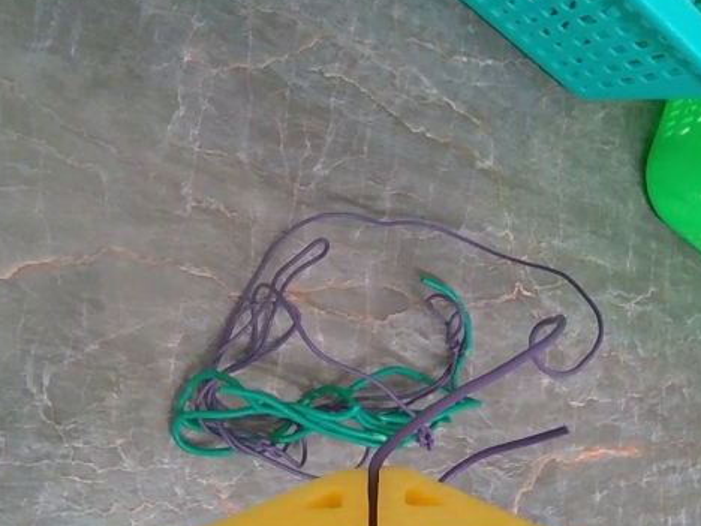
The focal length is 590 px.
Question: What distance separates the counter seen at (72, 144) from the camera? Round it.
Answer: About 22 cm from the camera.

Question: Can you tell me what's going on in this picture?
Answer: Purple and green cords lie tangled on a grey, marble-patterned surface in front of a yellow gripper, with a teal basket and a bright green plastic item at the upper right.

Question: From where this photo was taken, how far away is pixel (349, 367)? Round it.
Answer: About 26 cm from the camera.

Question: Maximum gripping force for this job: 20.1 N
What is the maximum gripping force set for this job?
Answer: 20.1 N

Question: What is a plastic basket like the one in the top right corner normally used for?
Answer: Holding or storing small items

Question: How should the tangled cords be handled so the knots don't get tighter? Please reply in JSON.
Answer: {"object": "tangled cords", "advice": ["lift gently and slowly", "loosen the loops before pulling", "avoid tugging hard on the ends"]}

